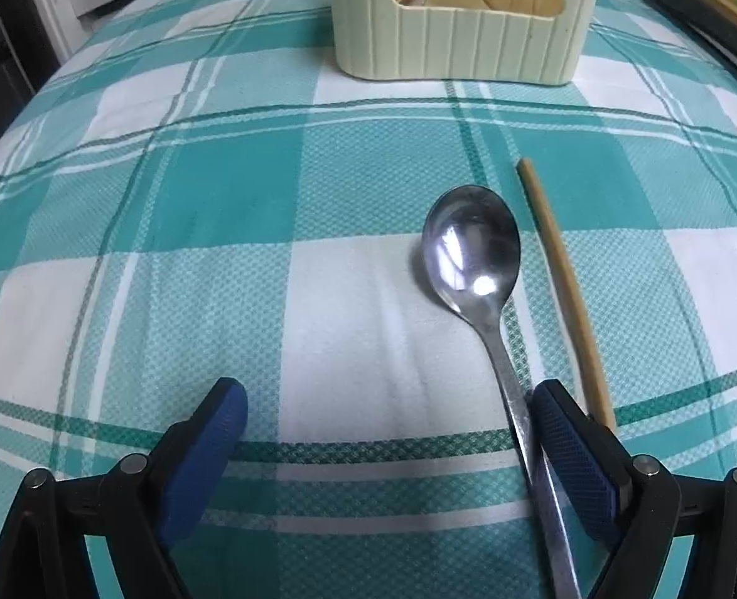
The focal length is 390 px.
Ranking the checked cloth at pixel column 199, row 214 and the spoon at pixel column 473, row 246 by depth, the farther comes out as the checked cloth.
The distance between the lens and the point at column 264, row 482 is 106mm.
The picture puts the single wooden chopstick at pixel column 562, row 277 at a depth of 131mm.
